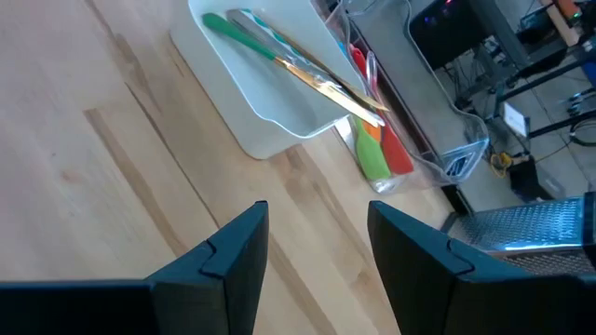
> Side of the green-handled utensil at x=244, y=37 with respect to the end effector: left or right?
Left.
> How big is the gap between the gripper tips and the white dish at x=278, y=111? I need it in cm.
27.0 cm.
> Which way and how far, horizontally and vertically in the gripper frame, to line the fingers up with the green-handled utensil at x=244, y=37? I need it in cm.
Left 6.9 cm; up 7.0 cm.
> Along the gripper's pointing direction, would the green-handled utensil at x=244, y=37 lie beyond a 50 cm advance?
No.
